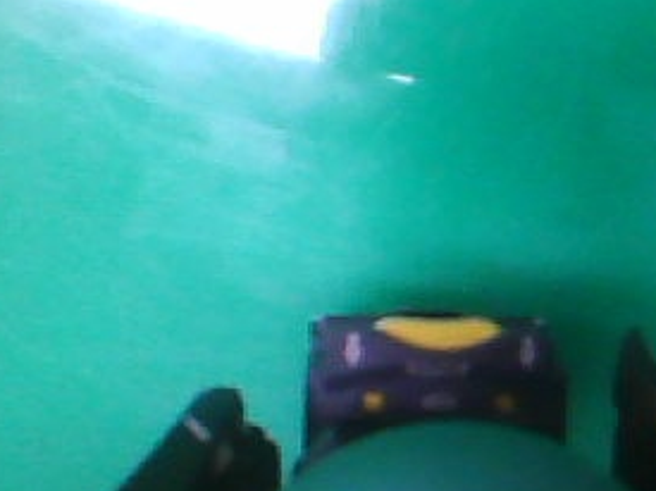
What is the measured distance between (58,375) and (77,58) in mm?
46

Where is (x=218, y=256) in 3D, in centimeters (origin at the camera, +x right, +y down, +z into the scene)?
(-1.6, 0.1, 17.3)

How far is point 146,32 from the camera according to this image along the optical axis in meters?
0.169

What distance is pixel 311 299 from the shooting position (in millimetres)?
173

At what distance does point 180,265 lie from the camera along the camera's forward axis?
0.570ft

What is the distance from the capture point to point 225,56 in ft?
0.552

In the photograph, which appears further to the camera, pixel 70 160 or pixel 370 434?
pixel 70 160

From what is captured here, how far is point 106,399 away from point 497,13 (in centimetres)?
8.0

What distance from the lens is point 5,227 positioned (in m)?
0.176

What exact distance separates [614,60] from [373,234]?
0.139 feet

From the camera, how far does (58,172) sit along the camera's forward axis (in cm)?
17.4

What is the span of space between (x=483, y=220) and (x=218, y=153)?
1.55 inches

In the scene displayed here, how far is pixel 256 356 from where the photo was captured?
0.573ft

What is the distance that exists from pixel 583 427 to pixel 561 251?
0.069 metres

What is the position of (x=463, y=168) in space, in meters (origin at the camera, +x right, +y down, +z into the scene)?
(0.019, -0.011, 0.167)

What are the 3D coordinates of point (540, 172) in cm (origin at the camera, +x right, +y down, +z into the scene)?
(3.0, -1.0, 16.6)

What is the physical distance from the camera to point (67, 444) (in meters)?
0.179

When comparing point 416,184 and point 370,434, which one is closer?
point 370,434

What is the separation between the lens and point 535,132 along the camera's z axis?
0.165 metres

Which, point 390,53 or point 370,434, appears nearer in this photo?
point 370,434

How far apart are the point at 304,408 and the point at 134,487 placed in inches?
0.73
